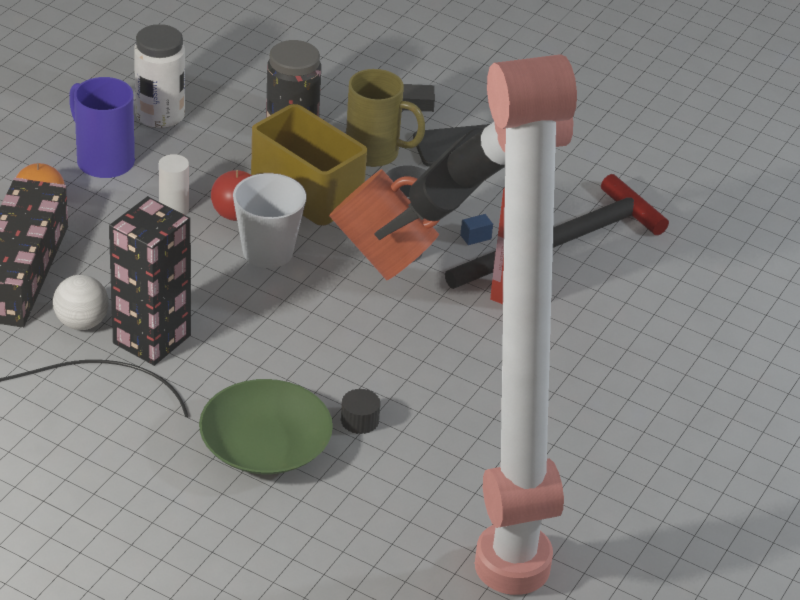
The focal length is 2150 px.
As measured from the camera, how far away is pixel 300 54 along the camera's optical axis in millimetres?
2876

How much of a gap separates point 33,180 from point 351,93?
0.434 m

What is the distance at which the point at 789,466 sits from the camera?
251.0 cm

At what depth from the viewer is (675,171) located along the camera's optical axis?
292.6cm

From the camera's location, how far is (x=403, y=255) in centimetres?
258.1

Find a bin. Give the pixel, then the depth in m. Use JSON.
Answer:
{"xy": [309, 158], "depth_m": 2.874}

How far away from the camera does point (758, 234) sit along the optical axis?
2.834 metres

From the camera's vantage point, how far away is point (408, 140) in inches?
115.80

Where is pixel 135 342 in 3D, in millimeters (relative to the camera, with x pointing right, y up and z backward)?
(-315, -51, -2567)

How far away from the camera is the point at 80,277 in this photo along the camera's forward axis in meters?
2.584

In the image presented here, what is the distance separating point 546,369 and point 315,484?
0.370 metres

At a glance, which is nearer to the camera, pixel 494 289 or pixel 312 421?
pixel 312 421

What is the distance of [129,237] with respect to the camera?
8.086 ft

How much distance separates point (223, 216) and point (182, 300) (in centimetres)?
23.7

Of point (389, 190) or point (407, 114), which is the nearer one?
point (389, 190)

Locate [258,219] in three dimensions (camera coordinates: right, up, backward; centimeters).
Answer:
(-17.4, 9.9, -265.4)

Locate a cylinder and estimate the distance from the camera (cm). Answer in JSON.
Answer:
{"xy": [174, 182], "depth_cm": 274.4}

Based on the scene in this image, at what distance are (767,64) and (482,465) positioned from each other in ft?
3.122
